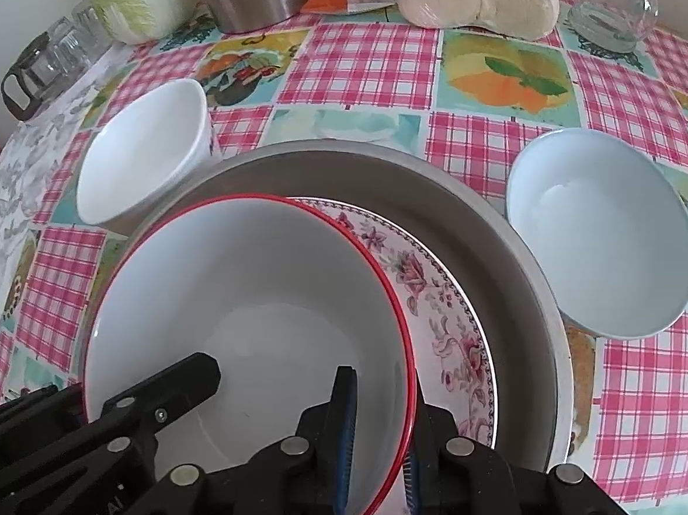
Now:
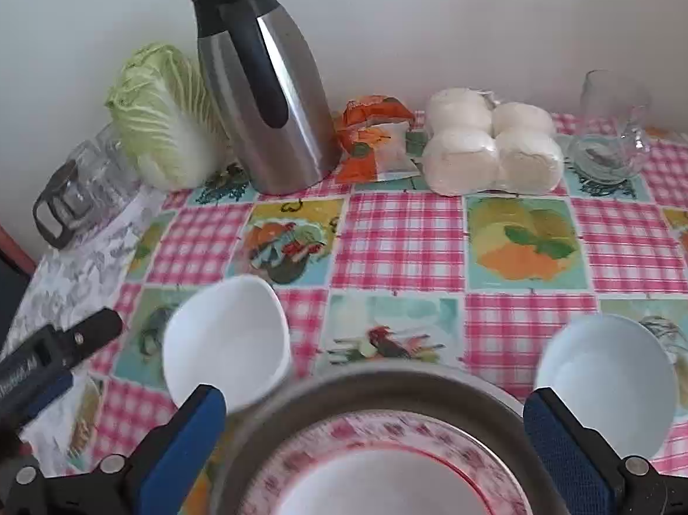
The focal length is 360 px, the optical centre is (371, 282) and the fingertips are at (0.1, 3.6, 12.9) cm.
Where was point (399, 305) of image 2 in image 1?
[351, 118]
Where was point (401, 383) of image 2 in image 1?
[330, 171]
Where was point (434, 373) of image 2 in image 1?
[370, 155]
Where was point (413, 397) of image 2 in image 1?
[346, 190]
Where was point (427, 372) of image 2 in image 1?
[361, 155]
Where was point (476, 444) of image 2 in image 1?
[417, 247]
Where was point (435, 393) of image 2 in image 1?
[374, 187]
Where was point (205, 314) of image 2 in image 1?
[133, 126]
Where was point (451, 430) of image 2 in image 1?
[385, 224]
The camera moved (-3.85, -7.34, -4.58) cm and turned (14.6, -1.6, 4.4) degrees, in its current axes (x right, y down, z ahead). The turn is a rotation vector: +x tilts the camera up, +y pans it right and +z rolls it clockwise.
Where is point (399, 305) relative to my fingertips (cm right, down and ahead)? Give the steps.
Match in image 1: (351, 118)
Lens distortion: too large to triangulate
Estimated depth ≈ 31.0 cm
Right of the camera = (x − centre x) × depth ÷ focal length = (399 − 371) × 31.0 ÷ 360 = 2.4 cm
Down from the camera = (y − centre y) × depth ÷ focal length = (305 − 282) × 31.0 ÷ 360 = 2.0 cm
From the fingertips = (right, down, depth) − fingertips = (2.4, 2.0, 31.0) − (0.1, 3.6, 12.9) = (2.3, -1.6, 18.1) cm
Between the fingers? no
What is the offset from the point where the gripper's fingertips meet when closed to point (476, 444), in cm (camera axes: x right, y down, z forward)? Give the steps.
Match in image 1: (417, 247)
Lens distortion: too large to triangulate
Estimated depth ≈ 18.5 cm
Right of the camera ≈ 6.0 cm
Down from the camera ≈ 9.3 cm
From the fingertips = (right, down, depth) − fingertips = (6.0, 9.3, 18.5) − (0.1, 3.6, 12.9) = (5.9, 5.7, 5.6) cm
Between the fingers? no
